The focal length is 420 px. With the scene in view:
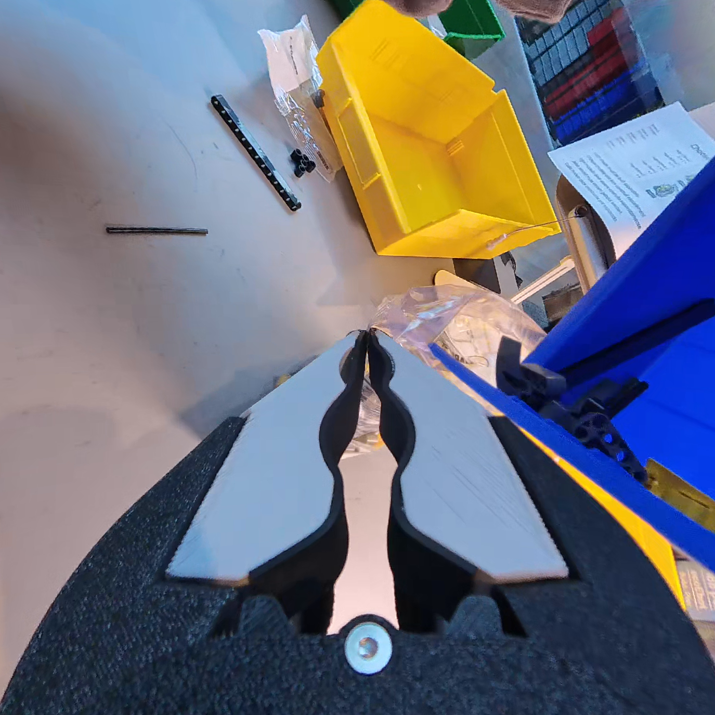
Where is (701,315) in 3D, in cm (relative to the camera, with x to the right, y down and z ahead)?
(17.2, -2.0, 20.2)

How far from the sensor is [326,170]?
42.2 centimetres

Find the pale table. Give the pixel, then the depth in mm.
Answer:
(36, 364), 213 mm

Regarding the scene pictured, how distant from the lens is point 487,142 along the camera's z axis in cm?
59.9

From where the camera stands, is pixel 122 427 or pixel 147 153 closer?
pixel 122 427

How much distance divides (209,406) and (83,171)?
158mm

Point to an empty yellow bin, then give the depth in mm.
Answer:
(425, 148), 589 mm

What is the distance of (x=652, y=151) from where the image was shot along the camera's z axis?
38.4 centimetres

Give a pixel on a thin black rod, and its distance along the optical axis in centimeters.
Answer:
(156,230), 27.8 centimeters

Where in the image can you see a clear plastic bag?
(446, 315)

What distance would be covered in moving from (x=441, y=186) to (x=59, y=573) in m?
0.572

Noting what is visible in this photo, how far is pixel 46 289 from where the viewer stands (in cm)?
22.7

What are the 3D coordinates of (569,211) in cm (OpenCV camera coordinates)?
(20.6, -13.9, 40.4)

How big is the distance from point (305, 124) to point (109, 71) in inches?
6.44

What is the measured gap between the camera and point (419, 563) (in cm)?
6.9

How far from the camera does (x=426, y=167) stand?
0.569m

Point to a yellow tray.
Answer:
(652, 553)

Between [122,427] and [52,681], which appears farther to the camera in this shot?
[122,427]

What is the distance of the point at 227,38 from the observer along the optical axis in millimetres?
390

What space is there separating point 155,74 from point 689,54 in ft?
16.047

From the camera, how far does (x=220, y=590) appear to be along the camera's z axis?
0.061 meters
